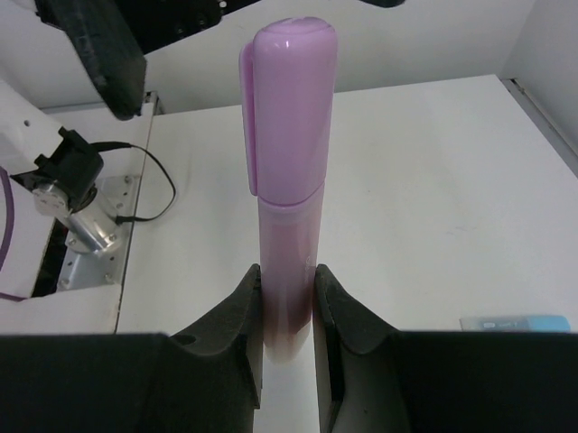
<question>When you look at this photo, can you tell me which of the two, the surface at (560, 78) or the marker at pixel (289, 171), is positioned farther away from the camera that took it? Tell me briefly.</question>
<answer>Looks like the surface at (560, 78).</answer>
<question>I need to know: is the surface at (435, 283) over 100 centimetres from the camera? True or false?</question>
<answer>False</answer>
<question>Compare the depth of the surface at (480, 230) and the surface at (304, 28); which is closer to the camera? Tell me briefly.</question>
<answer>The surface at (304, 28), it seems.</answer>
